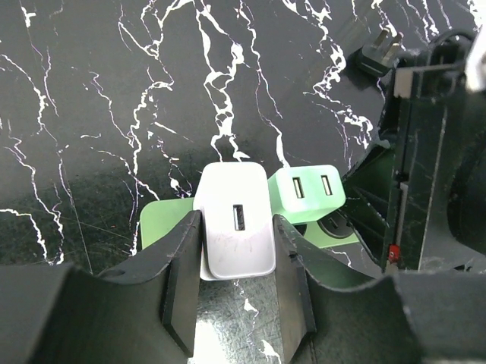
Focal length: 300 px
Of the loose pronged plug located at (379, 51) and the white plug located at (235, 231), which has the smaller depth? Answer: white plug
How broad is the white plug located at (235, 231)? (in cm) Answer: 3.1
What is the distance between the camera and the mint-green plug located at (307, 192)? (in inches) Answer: 6.4
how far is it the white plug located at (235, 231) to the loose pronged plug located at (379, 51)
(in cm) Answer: 25.8
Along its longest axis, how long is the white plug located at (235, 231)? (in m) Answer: 0.056
